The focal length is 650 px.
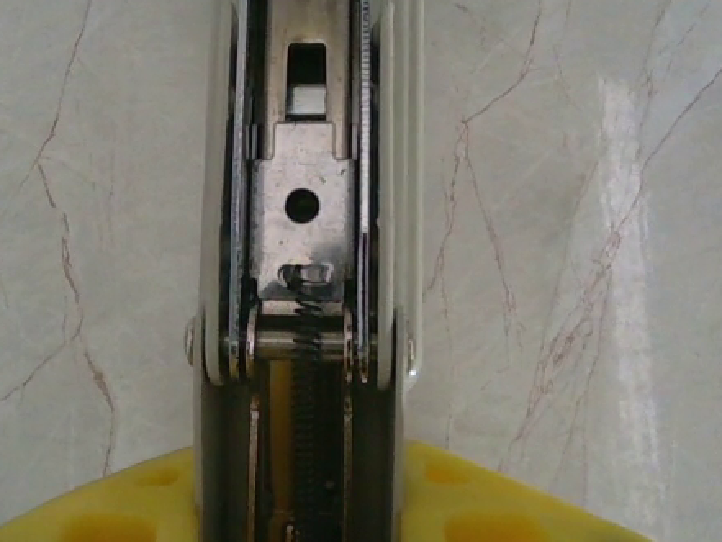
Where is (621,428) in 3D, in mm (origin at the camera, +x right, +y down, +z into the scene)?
(51, 31, 134)

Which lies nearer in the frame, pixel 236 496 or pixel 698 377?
pixel 236 496

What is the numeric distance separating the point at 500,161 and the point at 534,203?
0.036 feet

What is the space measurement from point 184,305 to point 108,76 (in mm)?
49

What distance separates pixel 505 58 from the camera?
0.133 metres

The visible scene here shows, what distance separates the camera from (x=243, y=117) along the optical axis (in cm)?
6.9

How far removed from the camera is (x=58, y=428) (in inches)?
4.84

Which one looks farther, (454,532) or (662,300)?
(662,300)

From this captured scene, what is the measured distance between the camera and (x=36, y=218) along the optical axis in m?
0.123

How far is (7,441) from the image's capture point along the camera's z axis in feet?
0.400

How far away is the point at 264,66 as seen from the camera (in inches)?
2.86

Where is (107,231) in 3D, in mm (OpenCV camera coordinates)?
(-51, -8, 124)

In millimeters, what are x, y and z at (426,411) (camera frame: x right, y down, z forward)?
(13, 28, 130)

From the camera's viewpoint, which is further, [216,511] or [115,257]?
[115,257]

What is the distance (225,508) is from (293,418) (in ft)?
0.038

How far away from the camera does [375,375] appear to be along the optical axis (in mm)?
68

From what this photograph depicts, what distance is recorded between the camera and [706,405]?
0.136 m

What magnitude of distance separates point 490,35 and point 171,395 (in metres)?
0.097

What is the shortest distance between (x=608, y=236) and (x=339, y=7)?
0.083 m

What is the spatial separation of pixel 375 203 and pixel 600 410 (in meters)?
0.086

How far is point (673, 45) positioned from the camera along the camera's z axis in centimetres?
13.6
